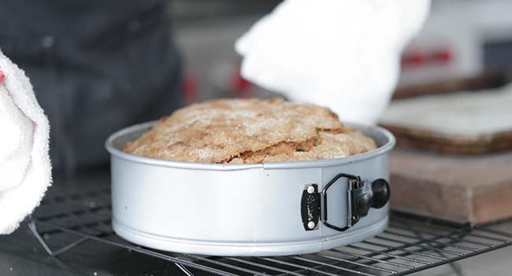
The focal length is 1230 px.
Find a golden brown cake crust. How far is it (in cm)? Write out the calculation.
Pixel: (249, 134)
Edge pixels: (124, 148), (369, 139)
Size in pixels = √((369 - 124)² + (148 - 139)²) = 245 px
Actual size ≈ 21.0 cm
Depth = focal length · actual size / size in pixels = 1230 · 21.0 / 245 = 105.4 cm
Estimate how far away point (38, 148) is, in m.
0.996
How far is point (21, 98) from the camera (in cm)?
98.9
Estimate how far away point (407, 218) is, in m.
1.191
